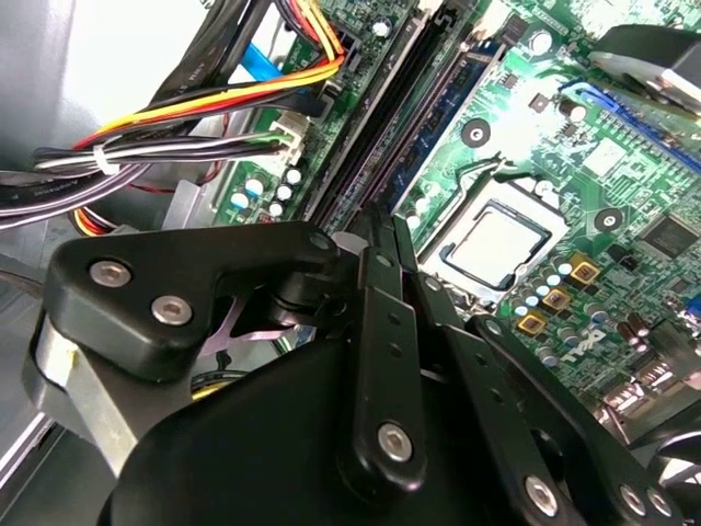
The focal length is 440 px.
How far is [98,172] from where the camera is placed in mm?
142

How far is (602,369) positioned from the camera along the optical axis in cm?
24.3

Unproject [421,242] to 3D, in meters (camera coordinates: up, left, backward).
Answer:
(0.008, -0.034, -0.203)

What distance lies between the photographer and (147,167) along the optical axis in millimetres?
150

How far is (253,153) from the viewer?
151 millimetres

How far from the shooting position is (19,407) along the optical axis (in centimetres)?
17.4

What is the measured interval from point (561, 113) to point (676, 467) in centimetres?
16.2

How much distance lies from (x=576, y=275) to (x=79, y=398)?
0.661 ft

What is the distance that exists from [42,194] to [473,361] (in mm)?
139

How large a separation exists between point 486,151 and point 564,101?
0.112ft

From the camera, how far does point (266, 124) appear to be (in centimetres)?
17.9

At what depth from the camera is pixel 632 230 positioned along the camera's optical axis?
0.197 meters

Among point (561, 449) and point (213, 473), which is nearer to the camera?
point (213, 473)

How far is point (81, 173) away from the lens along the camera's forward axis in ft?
0.443

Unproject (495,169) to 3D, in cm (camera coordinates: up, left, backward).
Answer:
(3.8, -6.2, -18.4)

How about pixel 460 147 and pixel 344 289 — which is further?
pixel 460 147

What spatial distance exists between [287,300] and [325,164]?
0.083 meters

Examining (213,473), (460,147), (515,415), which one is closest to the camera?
(213,473)

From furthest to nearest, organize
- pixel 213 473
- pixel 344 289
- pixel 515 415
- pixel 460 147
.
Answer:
pixel 460 147 > pixel 344 289 > pixel 515 415 > pixel 213 473

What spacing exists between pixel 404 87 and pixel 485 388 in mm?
121

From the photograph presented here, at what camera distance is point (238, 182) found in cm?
19.4

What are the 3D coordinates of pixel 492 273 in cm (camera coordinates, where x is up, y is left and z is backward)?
(-0.7, -6.8, -20.7)

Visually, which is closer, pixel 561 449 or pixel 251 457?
pixel 251 457
